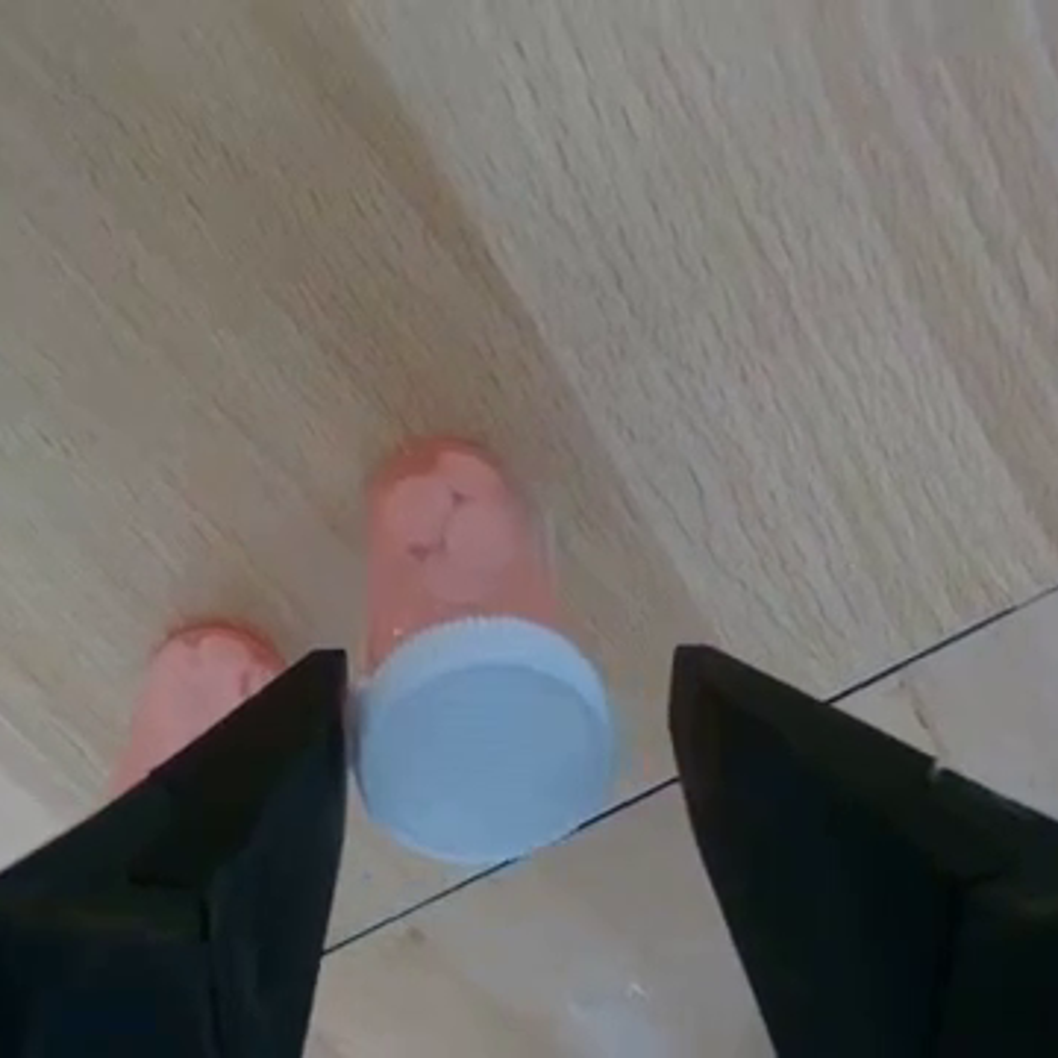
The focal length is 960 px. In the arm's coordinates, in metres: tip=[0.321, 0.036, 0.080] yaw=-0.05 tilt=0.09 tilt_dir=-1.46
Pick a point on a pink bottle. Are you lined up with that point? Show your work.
Pink bottle: at (465, 662)
Spot straight below the gripper: (525, 686)
Gap right in the picture ≈ -0.008 m
Gap up in the picture ≈ 0.013 m
Picture right, in the arm's axes = (cos(yaw), sin(yaw)) = (cos(-0.05), sin(-0.05)) = (0.999, -0.050)
Picture up, in the arm's axes = (-sin(yaw), cos(yaw)) = (0.050, 0.999)
Move = gap right · picture right + gap up · picture up = -0.008 · (0.999, -0.050) + 0.013 · (0.050, 0.999) = (-0.007, 0.013) m
Goal = tip + move = (0.321, 0.036) + (-0.007, 0.013) = (0.314, 0.049) m
Length of the move = √((-0.007)² + 0.013²) = 0.015 m
Lined up (within 0.02 m)? 0.015 < 0.02, so yes
